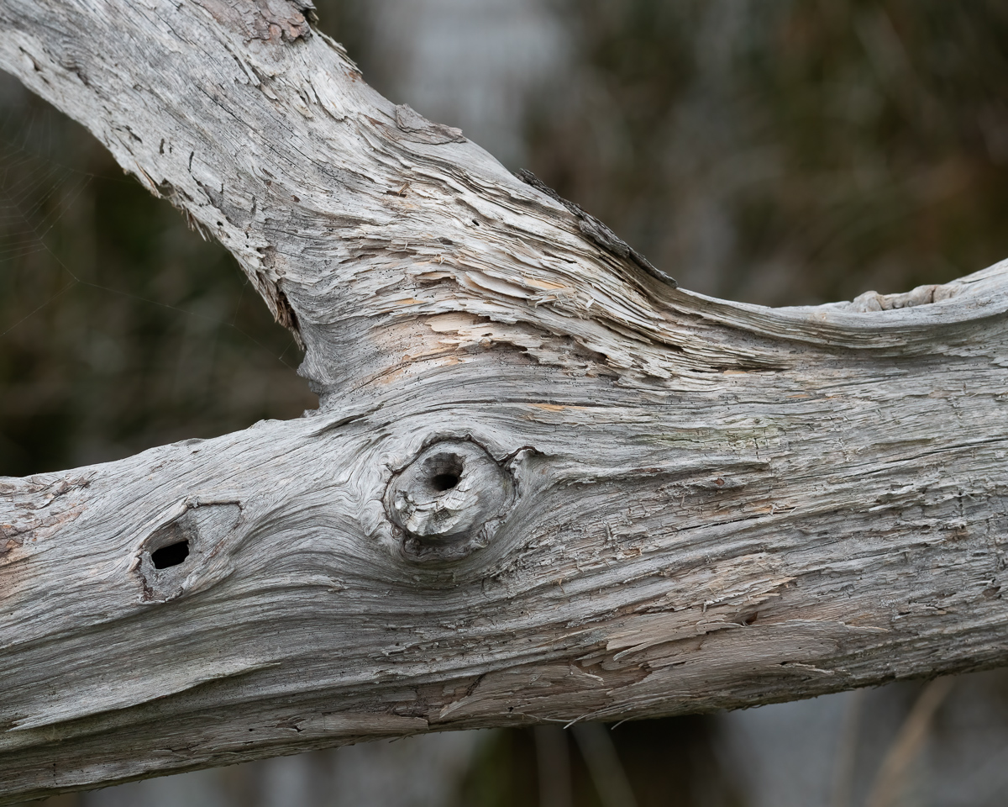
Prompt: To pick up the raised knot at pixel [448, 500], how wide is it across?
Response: My estimate is 0.031 m.

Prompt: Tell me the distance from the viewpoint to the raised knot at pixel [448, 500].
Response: It's 0.248 m away.

